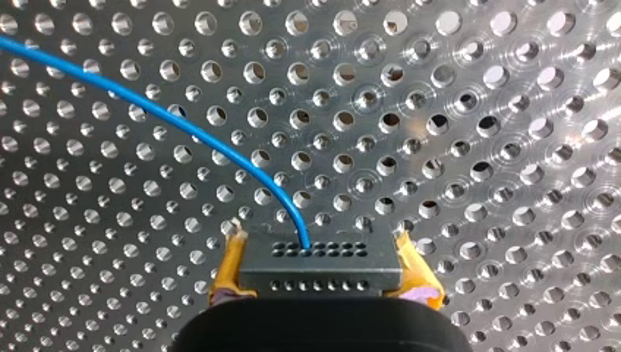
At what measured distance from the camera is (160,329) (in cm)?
27.2

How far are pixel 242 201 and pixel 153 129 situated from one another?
56mm

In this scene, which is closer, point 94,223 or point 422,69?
point 422,69

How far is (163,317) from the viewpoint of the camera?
0.876 feet

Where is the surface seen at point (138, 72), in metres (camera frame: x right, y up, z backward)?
(-0.081, 0.054, -0.207)

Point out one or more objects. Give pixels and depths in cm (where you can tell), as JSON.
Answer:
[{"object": "blue cable", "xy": [173, 118]}, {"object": "black connector", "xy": [320, 267], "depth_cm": 11.1}]

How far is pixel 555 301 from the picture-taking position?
21.0cm

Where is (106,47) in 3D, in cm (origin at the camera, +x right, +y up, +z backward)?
(-9.6, 6.5, -20.6)

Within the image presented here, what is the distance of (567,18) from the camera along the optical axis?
16.3cm

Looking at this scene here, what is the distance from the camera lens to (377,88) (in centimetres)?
18.6

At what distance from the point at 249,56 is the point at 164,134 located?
0.205 ft

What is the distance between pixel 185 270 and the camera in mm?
253

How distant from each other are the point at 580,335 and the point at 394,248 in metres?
0.155

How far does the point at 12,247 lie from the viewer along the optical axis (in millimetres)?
269

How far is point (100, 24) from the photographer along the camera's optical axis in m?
0.200

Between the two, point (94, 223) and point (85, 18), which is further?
point (94, 223)

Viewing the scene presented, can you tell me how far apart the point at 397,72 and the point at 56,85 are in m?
0.164

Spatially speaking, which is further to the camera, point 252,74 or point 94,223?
point 94,223
